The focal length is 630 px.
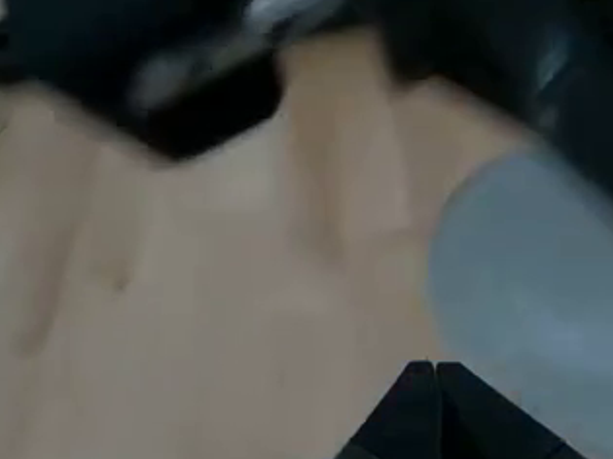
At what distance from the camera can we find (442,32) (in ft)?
0.450

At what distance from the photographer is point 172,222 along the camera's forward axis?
416mm

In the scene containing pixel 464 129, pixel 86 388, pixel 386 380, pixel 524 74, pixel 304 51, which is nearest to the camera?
pixel 524 74

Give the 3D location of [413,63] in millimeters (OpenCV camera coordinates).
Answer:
(24, -37, 144)

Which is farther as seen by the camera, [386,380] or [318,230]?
[318,230]

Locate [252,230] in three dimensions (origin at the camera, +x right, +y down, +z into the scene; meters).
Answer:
(-0.032, 0.001, 0.398)

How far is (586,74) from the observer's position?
0.398ft

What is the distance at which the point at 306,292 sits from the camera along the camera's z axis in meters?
0.357

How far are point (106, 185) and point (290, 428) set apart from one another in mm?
234

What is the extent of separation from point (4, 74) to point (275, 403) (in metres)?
0.404

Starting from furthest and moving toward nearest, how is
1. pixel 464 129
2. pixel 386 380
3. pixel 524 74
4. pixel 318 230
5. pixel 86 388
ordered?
pixel 464 129
pixel 318 230
pixel 86 388
pixel 386 380
pixel 524 74

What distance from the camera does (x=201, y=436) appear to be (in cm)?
30.9

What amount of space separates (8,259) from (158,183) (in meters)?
0.104

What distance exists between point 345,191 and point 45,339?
0.195 meters

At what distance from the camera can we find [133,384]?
33.8 centimetres

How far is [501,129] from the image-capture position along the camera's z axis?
1.376 ft

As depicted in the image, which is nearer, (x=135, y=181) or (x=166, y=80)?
(x=166, y=80)

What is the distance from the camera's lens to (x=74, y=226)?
43.1 centimetres

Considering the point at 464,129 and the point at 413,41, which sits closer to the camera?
the point at 413,41

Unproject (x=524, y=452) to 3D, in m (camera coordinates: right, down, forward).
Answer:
(0.025, 0.025, 0.069)

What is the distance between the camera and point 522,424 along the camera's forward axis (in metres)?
0.076

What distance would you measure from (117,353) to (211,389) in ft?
0.205

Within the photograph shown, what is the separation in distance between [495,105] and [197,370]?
0.235m
